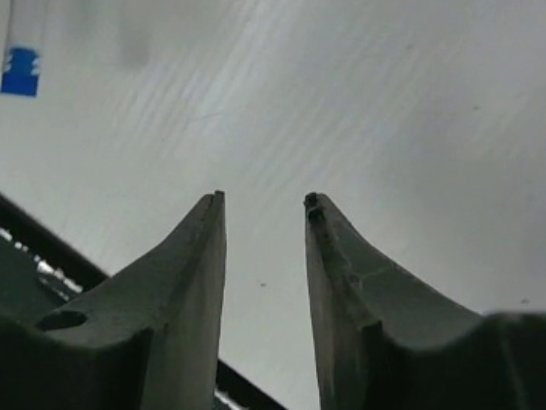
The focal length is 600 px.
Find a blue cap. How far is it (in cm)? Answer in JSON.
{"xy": [20, 77], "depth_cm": 21.0}
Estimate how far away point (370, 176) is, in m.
0.238
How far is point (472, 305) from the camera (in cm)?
23.9
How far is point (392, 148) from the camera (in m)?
0.234
